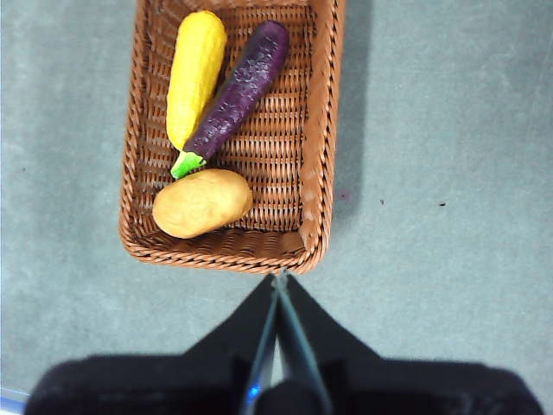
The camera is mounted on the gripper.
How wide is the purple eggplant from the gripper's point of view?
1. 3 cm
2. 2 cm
1. 3 cm
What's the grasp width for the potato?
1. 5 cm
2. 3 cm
1. 5 cm
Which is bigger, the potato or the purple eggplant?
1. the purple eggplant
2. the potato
1. the purple eggplant
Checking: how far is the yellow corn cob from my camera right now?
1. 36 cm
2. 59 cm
1. 36 cm
